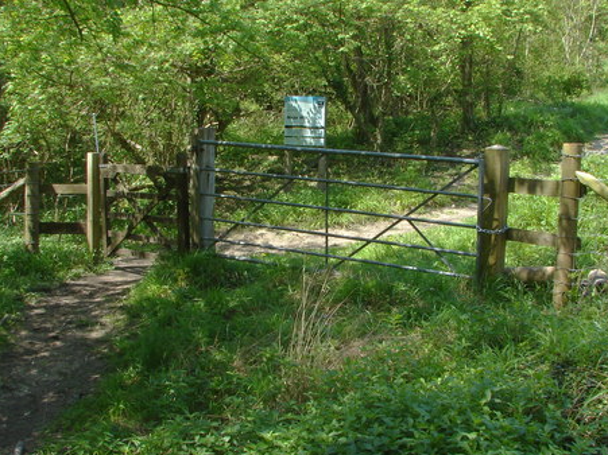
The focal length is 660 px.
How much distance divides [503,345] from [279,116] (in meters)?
13.3

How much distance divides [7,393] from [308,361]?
2537mm

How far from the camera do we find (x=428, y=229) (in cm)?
1013

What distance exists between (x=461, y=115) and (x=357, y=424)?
15.2 meters

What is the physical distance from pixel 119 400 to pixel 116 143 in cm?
896

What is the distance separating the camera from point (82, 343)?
6.24m

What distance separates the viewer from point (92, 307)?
7.09m

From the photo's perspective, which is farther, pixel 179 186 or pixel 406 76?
pixel 406 76

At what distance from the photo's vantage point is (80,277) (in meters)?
8.14

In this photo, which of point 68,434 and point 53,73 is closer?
point 68,434

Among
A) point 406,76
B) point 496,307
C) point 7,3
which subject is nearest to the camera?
point 496,307

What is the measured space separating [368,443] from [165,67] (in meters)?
9.77

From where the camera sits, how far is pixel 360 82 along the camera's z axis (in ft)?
53.0

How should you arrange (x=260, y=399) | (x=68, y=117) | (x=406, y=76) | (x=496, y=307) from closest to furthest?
1. (x=260, y=399)
2. (x=496, y=307)
3. (x=68, y=117)
4. (x=406, y=76)

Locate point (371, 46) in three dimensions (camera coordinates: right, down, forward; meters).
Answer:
(1.57, -4.23, 15.34)

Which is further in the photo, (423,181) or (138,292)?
(423,181)

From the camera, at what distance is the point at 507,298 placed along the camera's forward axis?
557 cm

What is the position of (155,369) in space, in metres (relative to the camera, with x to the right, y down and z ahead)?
(-1.18, 1.14, 5.42)

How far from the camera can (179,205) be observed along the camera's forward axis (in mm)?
7895

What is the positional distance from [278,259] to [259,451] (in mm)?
3966

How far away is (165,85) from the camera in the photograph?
1223 centimetres

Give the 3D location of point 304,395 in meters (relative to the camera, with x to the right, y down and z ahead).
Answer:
(0.00, 1.09, 4.35)

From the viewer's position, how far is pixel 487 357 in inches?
172
